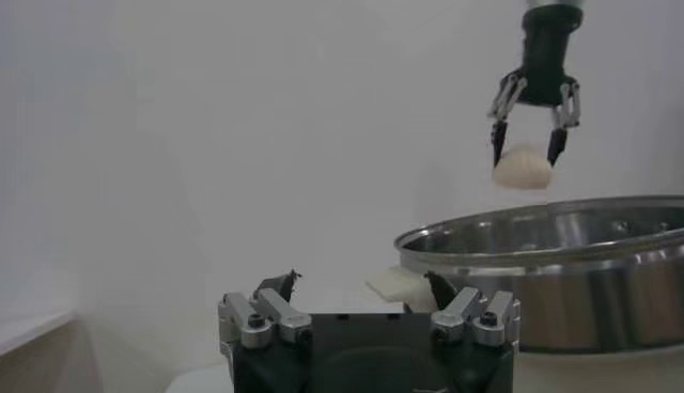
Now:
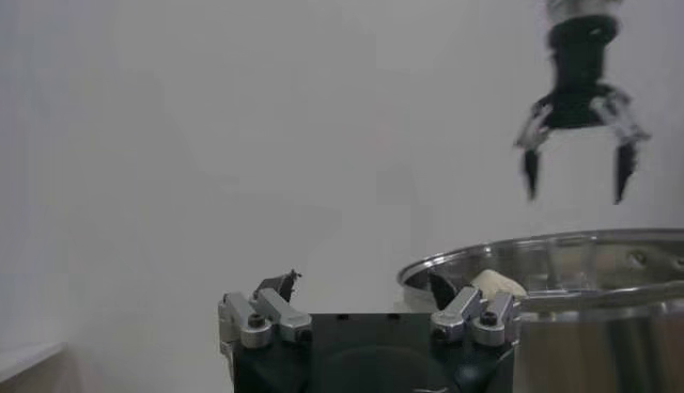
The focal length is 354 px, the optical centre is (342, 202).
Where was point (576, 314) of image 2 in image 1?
[559, 267]
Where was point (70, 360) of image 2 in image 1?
[81, 328]
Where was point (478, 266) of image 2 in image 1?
[472, 235]
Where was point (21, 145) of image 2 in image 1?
[23, 120]
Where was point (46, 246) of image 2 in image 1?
[52, 219]
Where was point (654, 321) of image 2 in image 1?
[629, 272]
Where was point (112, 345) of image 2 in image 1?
[121, 314]
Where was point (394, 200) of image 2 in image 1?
[392, 174]
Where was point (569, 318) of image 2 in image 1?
[552, 271]
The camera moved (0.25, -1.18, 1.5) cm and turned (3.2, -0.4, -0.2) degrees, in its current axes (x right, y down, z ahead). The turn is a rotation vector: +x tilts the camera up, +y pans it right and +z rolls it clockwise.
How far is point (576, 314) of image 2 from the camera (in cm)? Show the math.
Match in image 1: (559, 267)
Lens distortion: small
With the camera's turn undone = (559, 267) rotated by (-3.2, 0.4, 0.2) degrees = (565, 289)
Shift in y = 289 - 314 = -25 px
Pixels from centre = 289 - 202 = 87 px
Depth = (focal length * move down - pixels from centre * move ahead) / shift = (354 * (-1.18) - 87 * 1.5) / (-25) = (-417.72 - 130.5) / (-25) = -548.22 / (-25) = 21.9 cm
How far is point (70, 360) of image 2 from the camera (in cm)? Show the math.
Match in image 1: (81, 328)
Lens distortion: small
With the camera's turn undone = (81, 328) rotated by (-3.2, 0.4, 0.2) degrees = (79, 349)
Shift in y = 349 - 360 = -11 px
Pixels from centre = 349 - 202 = 147 px
Depth = (focal length * move down - pixels from centre * move ahead) / shift = (354 * (-1.18) - 147 * 1.5) / (-11) = (-417.72 - 220.5) / (-11) = -638.22 / (-11) = 58.0 cm
